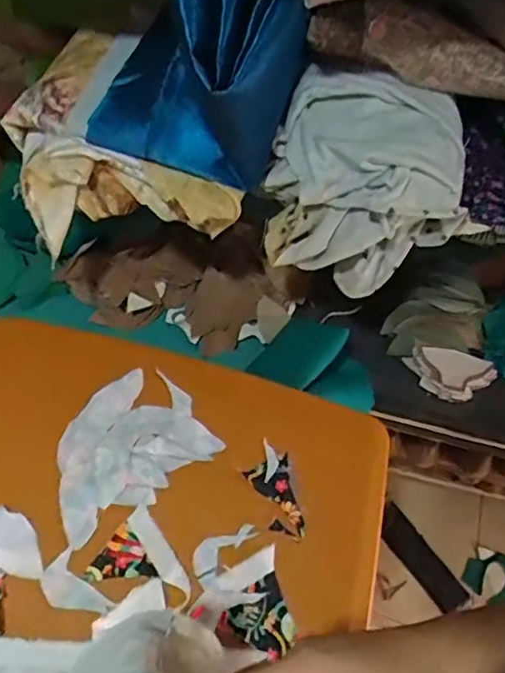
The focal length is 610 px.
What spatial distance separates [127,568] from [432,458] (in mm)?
575

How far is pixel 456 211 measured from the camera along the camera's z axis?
0.568 m

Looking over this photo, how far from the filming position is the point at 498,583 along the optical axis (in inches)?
48.45

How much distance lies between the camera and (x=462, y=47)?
1.801 feet

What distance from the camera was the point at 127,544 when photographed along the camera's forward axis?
0.558 metres

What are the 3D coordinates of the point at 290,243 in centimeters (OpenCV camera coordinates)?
(3.9, -9.6, 62.8)

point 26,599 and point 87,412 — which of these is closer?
point 26,599

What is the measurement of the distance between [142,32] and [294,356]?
41.7cm

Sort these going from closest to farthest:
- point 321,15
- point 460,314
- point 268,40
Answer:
point 268,40 → point 321,15 → point 460,314

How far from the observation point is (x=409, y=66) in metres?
0.558

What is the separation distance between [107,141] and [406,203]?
0.951ft

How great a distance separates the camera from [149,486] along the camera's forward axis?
0.590 m

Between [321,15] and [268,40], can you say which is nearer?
[268,40]

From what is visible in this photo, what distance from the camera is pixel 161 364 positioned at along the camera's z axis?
0.675 meters

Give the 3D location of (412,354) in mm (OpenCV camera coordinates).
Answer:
(207, 23, 791)

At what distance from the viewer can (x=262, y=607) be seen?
0.529 meters

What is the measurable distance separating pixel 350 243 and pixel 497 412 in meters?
0.317

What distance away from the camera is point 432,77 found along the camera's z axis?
1.872 feet

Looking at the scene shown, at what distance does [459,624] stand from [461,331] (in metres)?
0.523

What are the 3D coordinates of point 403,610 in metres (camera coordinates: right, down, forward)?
(0.292, 0.528, 1.178)

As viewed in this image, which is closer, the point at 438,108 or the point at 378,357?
the point at 438,108

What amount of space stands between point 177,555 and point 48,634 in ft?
0.399

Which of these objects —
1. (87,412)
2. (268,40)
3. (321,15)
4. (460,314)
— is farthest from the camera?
(460,314)
